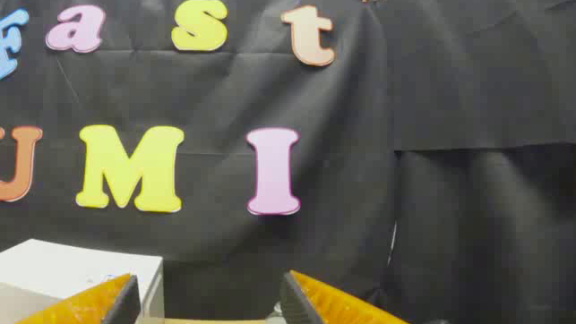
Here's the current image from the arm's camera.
Operator: Let me check the distance from the point at (307,148) to the point at (152,194). (in meters) Tell me briefly.
Robot: About 0.528 m, straight-line.
Operator: camera to the point at (126,97) distance pls
(in meters) Answer in a sentence.
Robot: I'd estimate 0.810 m.
Operator: Is the point at (131,229) more remote from the camera than the point at (322,213)?
Robot: no
Operator: Give the depth of the point at (152,194) relative to the camera. (in meters) Tell me briefly.
Robot: About 0.833 m.
Operator: The point at (227,114) is how far from the camera in meters? Answer in a sentence.
Robot: It's roughly 0.899 m from the lens.
Operator: depth from camera for the point at (307,148)
(in meters) Tell me briefly.
Robot: Maybe 0.936 m.
Operator: what depth is the point at (73,126) at
(in meters) Tell me briefly.
Robot: 0.744 m or so.
Operator: Estimate how far the point at (131,229) lies from the point at (73,126) in the physical scene. (in meters) Tell me briefly.
Robot: About 0.442 m.
